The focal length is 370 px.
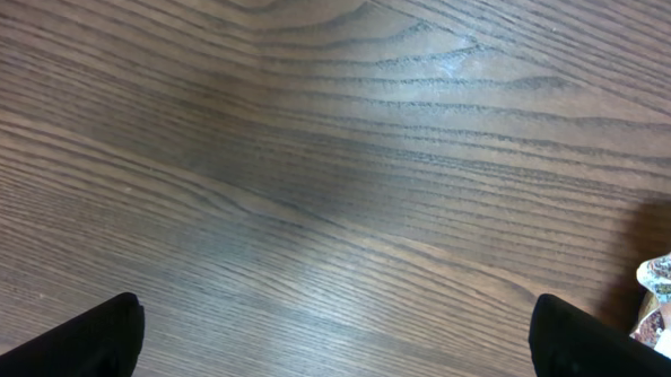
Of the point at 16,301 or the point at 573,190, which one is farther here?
the point at 16,301

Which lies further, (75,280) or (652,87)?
(75,280)

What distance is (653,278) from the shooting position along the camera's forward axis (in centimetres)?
21.3

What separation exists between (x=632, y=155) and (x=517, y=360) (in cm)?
15.5

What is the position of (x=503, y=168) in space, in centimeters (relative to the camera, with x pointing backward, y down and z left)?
(-21.8, -1.2, -10.0)

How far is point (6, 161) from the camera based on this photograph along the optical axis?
21.6 centimetres

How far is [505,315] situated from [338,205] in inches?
5.44

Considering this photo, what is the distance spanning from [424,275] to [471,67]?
0.428ft

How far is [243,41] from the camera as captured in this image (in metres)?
0.197

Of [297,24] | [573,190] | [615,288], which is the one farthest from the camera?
[615,288]

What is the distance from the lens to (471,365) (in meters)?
0.261

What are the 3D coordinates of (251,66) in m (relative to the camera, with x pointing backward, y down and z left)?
(-0.201, -0.067, 0.046)

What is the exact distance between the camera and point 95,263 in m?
0.237

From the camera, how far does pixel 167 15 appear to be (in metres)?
0.193

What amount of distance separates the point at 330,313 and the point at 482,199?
12.4cm

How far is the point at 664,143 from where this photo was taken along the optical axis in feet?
0.702

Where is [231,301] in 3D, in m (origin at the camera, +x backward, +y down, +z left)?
(-0.245, 0.076, 0.070)

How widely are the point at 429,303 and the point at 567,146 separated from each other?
0.422 feet

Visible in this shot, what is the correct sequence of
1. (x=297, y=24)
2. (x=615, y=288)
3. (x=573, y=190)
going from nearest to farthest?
(x=297, y=24)
(x=573, y=190)
(x=615, y=288)

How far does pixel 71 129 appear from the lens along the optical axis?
8.29 inches

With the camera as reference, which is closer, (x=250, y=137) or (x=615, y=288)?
(x=250, y=137)

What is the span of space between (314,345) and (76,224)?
0.175 metres

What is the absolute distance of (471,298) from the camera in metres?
0.245
